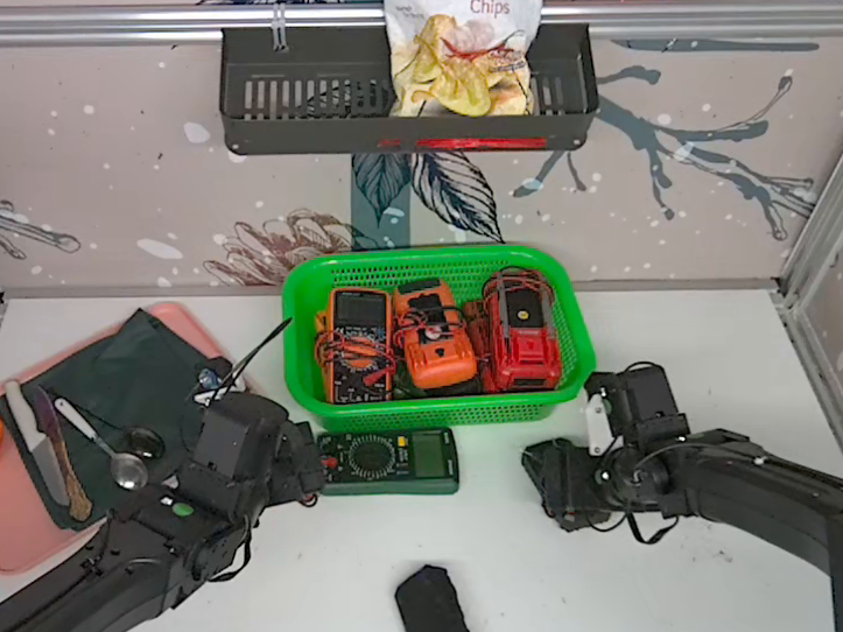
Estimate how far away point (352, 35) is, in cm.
92.9
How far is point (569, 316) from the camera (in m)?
1.077
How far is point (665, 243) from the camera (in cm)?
124.6
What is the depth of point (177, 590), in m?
0.600
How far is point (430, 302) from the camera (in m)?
1.100
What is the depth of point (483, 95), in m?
0.879
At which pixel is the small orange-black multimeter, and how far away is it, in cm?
(355, 329), 106.1 cm
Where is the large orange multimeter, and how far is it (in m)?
(437, 348), 1.043 m
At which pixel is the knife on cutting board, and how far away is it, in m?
(35, 412), 1.090 m
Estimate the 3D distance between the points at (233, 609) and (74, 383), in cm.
39.7
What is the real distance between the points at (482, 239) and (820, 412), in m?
0.499
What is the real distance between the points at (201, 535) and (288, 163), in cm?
65.4
